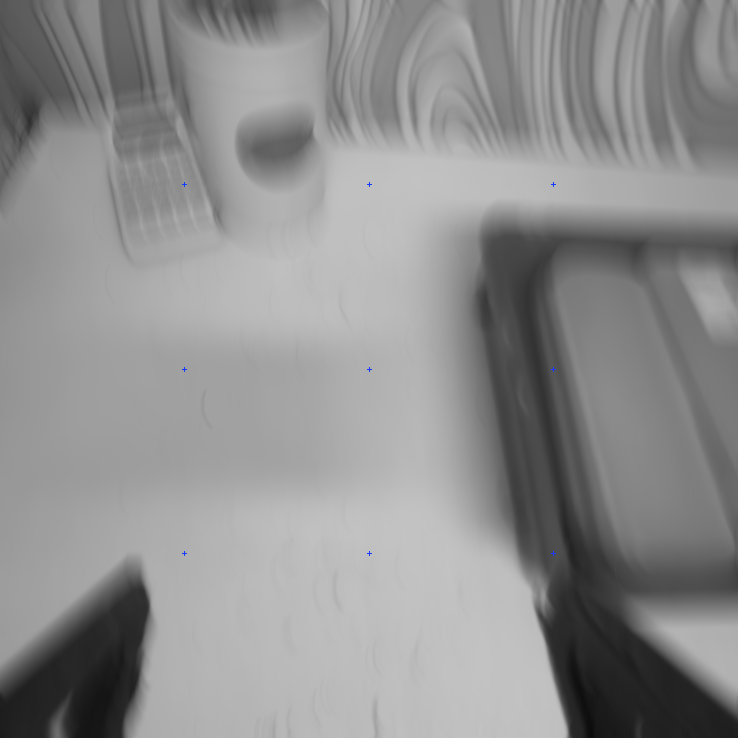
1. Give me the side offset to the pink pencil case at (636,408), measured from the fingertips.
0.197 meters right
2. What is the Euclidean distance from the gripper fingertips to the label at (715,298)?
0.363 meters
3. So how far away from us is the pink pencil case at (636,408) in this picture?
0.280 meters
